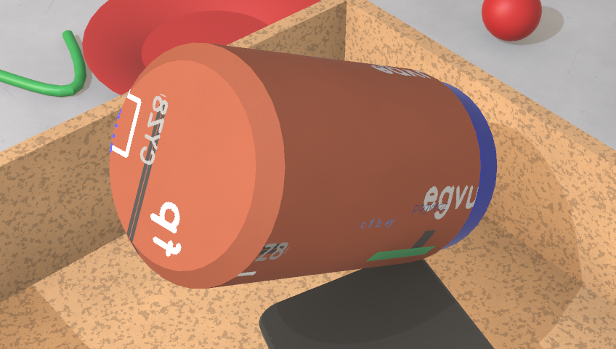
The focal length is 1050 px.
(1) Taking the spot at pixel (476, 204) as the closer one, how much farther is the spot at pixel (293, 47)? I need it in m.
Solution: About 0.106 metres.
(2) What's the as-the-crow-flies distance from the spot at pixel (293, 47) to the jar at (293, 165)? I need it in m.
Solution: About 0.209 metres.
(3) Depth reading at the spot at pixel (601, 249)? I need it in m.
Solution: About 0.457 metres.
